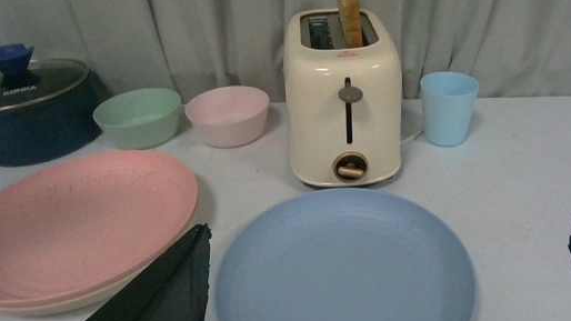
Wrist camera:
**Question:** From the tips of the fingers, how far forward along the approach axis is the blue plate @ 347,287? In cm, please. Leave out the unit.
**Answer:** 19.4

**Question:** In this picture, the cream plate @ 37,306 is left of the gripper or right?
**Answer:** left

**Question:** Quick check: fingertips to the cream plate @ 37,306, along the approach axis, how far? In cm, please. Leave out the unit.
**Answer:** 15.9

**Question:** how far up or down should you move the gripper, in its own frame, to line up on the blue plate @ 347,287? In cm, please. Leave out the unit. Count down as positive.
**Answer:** 25.0

